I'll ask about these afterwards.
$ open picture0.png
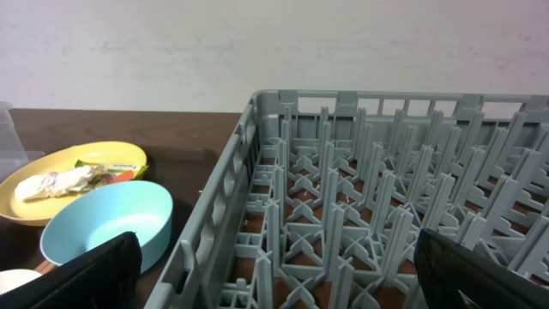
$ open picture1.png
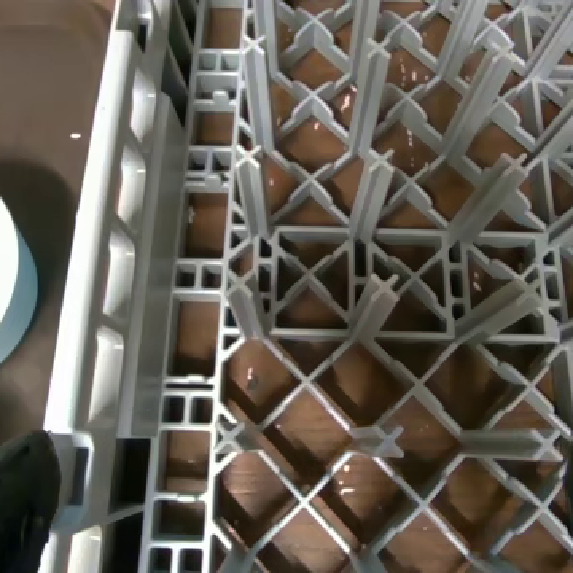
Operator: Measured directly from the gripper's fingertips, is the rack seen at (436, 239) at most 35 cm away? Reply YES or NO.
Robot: YES.
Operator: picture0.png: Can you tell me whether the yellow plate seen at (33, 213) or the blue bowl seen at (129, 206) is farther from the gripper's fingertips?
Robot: The yellow plate.
